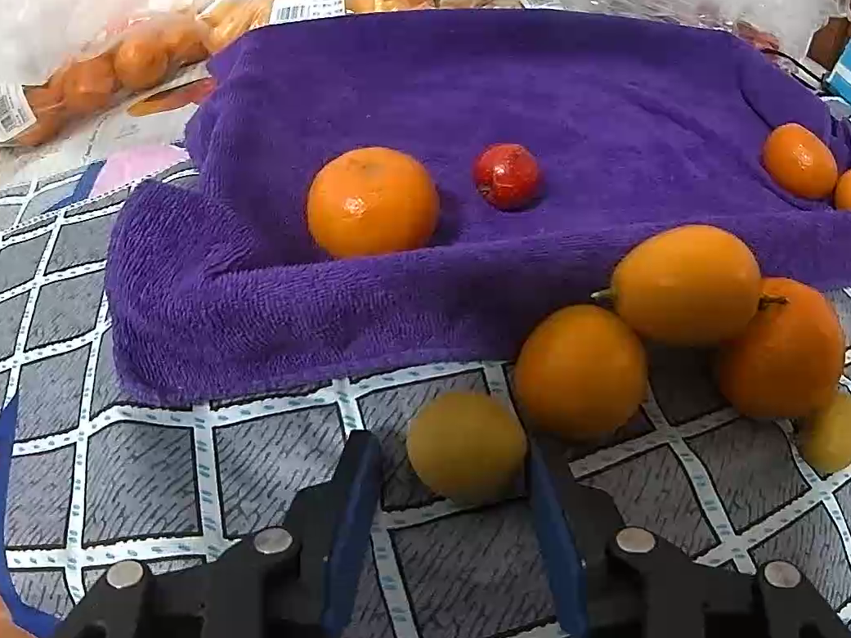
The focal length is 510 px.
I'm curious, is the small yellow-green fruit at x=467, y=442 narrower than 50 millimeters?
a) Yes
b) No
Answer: a
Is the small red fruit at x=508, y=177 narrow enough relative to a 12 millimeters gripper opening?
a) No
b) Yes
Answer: a
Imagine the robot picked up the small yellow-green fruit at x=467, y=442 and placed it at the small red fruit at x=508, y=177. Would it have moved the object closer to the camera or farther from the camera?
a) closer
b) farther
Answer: b
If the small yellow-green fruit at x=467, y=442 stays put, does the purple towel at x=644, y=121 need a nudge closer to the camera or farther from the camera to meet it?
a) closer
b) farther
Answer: a
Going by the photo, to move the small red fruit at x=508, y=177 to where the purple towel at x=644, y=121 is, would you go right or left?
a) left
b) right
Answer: b
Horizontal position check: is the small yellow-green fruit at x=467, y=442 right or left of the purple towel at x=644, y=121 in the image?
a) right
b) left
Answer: b
